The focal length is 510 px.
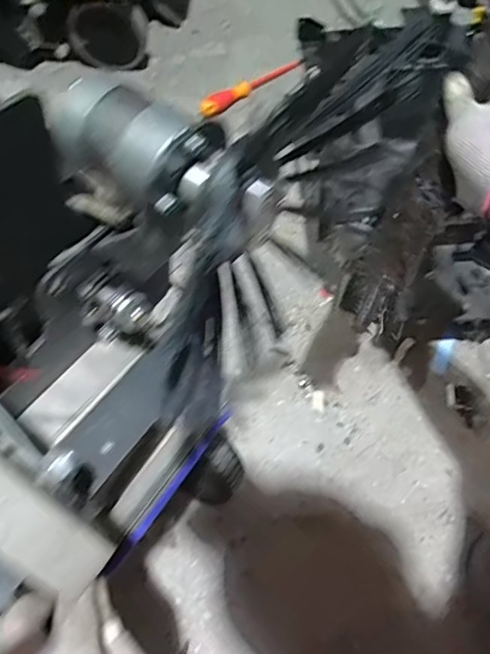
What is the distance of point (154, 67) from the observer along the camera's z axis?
104.1 centimetres

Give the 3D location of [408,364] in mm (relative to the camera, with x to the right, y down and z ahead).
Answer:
(253, 57, 793)

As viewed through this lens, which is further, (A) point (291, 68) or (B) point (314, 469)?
(A) point (291, 68)

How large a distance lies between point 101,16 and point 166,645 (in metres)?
1.02

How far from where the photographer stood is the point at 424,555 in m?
0.68

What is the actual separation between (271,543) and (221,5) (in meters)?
1.07

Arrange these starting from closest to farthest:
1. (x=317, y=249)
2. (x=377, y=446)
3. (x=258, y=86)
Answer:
(x=377, y=446) < (x=317, y=249) < (x=258, y=86)

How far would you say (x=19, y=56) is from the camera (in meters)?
1.01

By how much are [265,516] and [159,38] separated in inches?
37.47

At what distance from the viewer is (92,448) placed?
327 mm

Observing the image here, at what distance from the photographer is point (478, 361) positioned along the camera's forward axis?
0.80 m

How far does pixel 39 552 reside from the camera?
8.38 inches

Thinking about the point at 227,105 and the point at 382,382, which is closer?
the point at 382,382

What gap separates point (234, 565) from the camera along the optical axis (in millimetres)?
675

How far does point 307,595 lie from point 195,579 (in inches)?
5.73

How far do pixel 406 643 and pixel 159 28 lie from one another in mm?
1158

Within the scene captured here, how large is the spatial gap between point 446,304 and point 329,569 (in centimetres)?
38.2

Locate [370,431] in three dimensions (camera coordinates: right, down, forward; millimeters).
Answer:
(184, 154, 754)

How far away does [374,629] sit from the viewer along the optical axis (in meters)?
0.65

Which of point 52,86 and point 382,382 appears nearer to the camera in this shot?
point 382,382

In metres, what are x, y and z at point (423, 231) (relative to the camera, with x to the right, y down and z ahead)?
(0.177, -0.095, 0.510)

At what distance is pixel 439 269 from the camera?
2.300ft

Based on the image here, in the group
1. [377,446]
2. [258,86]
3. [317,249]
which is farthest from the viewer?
[258,86]
